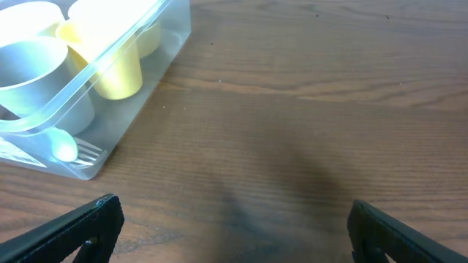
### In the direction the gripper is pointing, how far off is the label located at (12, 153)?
The label located at (12, 153): 0.109 m.

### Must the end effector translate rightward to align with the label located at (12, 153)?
no

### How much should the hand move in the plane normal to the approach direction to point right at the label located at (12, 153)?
Move 0.197 m to the left and 0.034 m down.

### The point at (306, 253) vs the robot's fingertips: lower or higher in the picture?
The point at (306, 253) is lower in the picture.

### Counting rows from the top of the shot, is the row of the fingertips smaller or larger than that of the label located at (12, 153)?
The row number is larger for the fingertips.

